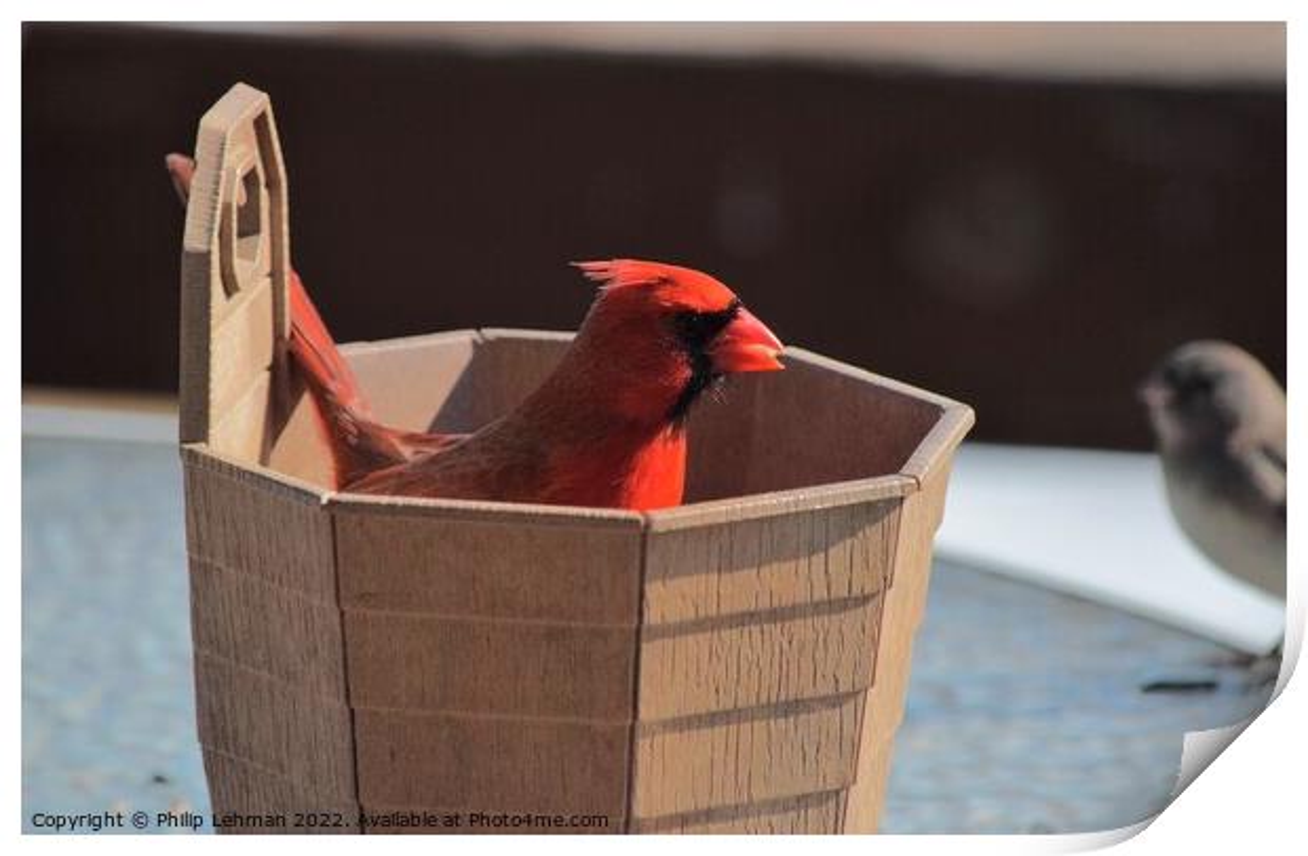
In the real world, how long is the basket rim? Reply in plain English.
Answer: Approximately 186 mm.
